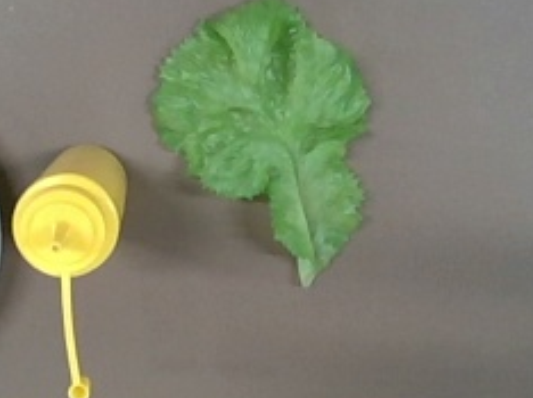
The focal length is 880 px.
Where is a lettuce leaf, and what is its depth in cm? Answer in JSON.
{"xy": [263, 105], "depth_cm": 51.2}
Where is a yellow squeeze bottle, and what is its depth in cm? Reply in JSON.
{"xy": [71, 212], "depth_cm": 38.2}
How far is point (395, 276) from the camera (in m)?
0.542
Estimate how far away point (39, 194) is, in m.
0.387
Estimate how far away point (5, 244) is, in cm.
54.0
